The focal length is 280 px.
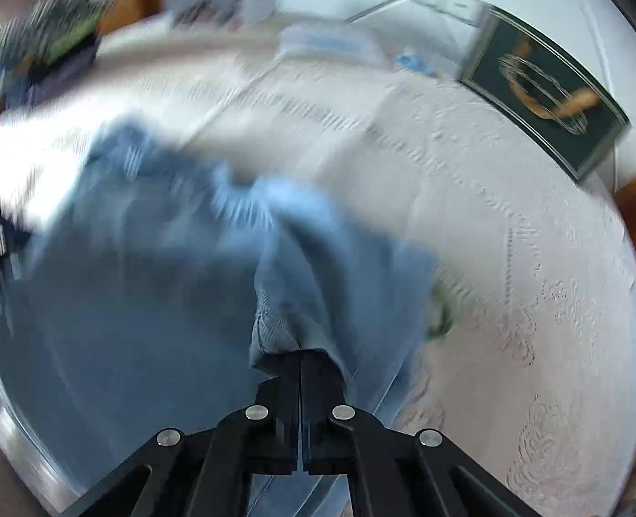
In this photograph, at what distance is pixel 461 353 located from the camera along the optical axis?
17.6cm

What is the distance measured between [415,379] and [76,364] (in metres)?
0.230

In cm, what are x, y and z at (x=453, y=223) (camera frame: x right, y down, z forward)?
(11.9, -3.2, 22.7)

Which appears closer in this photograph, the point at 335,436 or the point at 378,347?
the point at 335,436

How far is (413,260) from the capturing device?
0.163 m

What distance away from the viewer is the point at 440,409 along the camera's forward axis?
15.6 centimetres

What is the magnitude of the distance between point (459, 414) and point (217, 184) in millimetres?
245

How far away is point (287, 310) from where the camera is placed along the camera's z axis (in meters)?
0.119

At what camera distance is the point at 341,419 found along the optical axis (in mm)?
70

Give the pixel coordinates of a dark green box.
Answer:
(547, 105)

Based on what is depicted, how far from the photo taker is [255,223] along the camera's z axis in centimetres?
18.4

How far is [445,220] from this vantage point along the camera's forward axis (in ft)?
0.745

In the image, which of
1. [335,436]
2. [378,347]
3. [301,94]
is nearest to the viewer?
[335,436]

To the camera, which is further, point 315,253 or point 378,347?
point 315,253

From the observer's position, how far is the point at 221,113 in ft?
0.859

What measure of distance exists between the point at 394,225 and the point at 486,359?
0.127 metres

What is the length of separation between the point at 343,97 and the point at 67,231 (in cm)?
32.2

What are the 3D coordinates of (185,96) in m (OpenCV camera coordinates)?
(-0.157, -0.203, 0.277)
